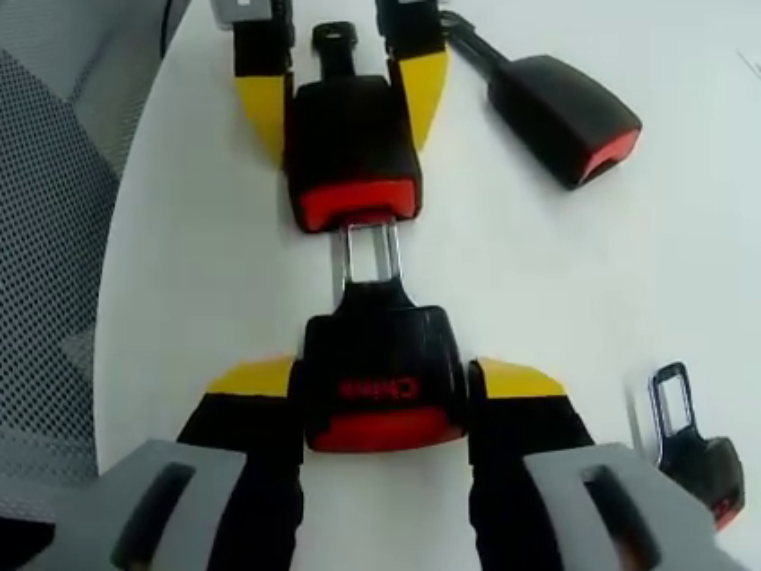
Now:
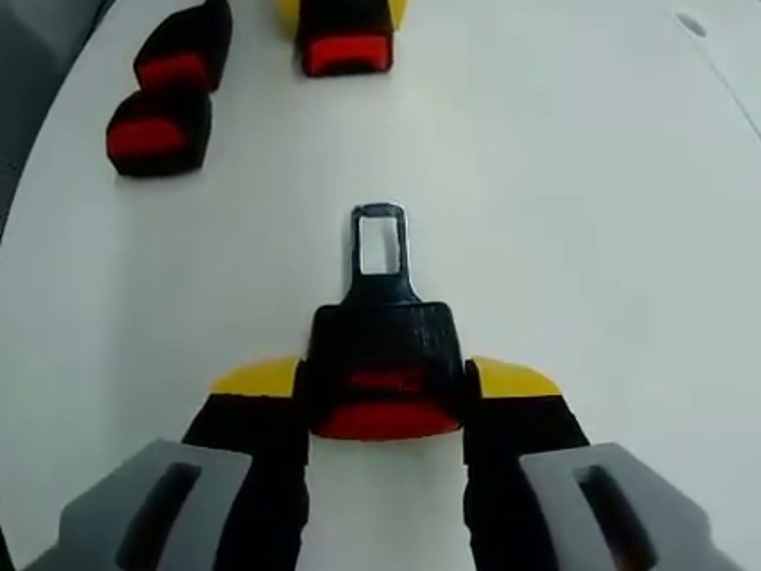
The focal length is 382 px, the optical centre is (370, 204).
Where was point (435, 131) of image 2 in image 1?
[660, 251]
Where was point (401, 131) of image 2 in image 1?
[637, 256]
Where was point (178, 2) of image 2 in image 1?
hidden
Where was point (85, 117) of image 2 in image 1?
[194, 235]
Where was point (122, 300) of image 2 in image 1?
[389, 522]
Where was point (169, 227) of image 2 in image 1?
hidden
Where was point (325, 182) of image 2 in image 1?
[596, 331]
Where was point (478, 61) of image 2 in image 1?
[659, 156]
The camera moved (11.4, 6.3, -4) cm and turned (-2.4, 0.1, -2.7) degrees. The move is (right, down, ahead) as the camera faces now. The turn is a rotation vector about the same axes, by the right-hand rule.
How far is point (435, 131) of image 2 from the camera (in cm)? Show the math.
Same point in image 1: (660, 251)
Lens distortion: too large to triangulate
Depth by eye ~ 19.5 cm
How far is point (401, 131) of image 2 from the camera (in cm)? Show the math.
Same point in image 1: (637, 256)
Lens distortion: too large to triangulate
Depth by eye ~ 19.4 cm
